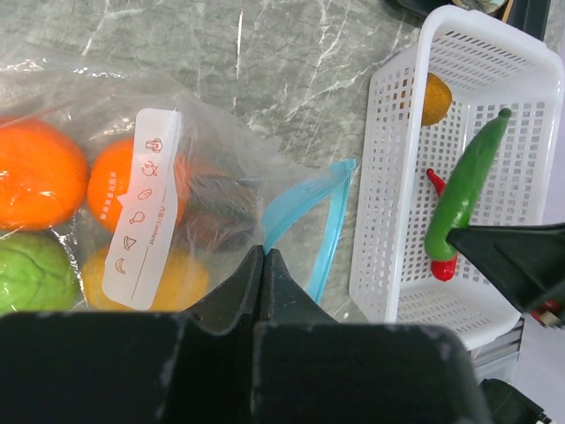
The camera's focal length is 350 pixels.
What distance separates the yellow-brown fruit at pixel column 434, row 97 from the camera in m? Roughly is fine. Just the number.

0.39

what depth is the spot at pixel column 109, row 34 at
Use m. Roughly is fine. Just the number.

0.27

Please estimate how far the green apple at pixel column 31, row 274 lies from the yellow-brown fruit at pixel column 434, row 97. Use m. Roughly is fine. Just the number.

0.41

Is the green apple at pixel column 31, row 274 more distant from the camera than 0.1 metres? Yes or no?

yes

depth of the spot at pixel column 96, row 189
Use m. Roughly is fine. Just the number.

0.23

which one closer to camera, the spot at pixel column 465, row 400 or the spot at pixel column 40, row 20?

spot at pixel column 465, row 400

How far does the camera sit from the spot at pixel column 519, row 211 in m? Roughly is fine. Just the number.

0.45

